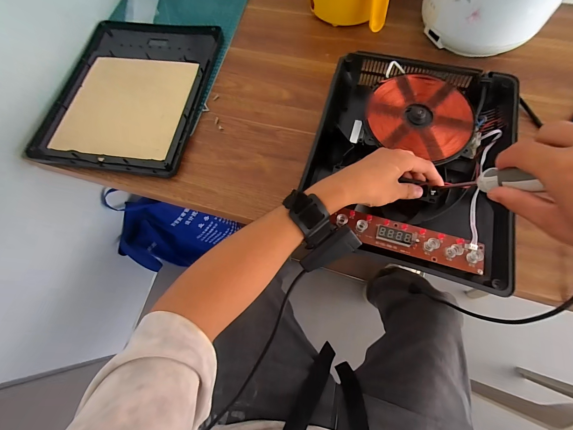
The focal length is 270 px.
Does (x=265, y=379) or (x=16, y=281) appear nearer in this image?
(x=265, y=379)

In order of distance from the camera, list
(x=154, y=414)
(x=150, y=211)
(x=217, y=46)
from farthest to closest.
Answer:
(x=150, y=211) → (x=217, y=46) → (x=154, y=414)

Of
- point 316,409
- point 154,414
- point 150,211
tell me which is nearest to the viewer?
point 154,414

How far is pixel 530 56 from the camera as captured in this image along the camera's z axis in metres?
0.499

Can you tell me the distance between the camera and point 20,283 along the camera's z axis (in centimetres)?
59.0

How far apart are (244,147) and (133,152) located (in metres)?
0.183

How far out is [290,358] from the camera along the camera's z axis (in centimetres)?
51.2

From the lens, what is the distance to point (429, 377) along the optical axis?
1.554 ft

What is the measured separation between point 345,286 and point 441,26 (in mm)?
836

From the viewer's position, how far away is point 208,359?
0.840ft

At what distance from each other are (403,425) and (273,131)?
0.541 metres

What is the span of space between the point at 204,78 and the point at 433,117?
1.355 feet

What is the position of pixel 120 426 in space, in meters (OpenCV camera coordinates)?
(-0.113, 0.145, 0.184)

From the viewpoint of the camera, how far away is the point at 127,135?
458 mm

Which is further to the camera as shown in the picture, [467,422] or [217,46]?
[217,46]

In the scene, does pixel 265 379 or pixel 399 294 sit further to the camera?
pixel 399 294

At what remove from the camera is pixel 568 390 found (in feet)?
2.666

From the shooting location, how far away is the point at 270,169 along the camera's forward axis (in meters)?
0.443

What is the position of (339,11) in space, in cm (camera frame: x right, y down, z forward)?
(10.3, -39.8, 52.8)

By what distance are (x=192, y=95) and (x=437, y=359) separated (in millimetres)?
659

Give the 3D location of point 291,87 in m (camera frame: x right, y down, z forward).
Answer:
(0.009, -0.242, 0.510)

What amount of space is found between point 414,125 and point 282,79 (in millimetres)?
261

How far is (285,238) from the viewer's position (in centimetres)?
28.3
